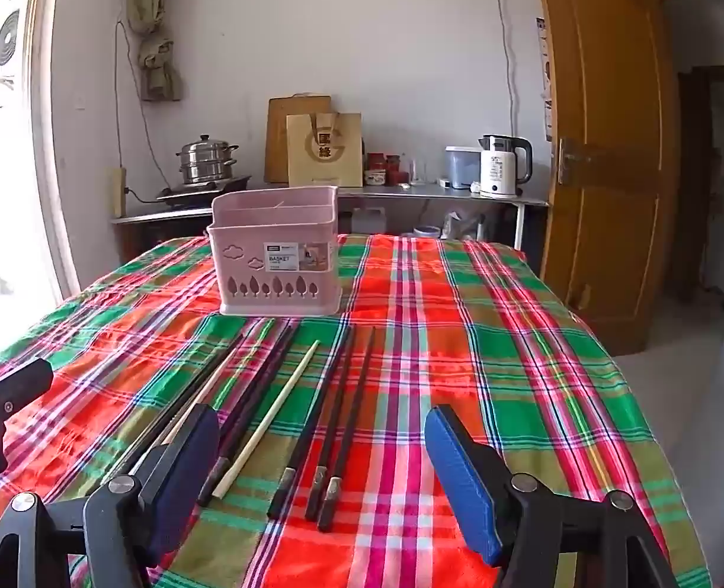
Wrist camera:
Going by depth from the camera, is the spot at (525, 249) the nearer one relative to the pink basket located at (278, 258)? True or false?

False.

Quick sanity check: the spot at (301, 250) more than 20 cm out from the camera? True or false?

True.

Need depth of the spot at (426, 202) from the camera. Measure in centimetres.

Roughly 168.9 cm.

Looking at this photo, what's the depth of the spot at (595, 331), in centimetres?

148.4 cm.

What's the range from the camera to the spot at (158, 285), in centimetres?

It's roughly 50.9 cm from the lens.

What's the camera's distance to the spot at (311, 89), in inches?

Looks like 61.1 in.

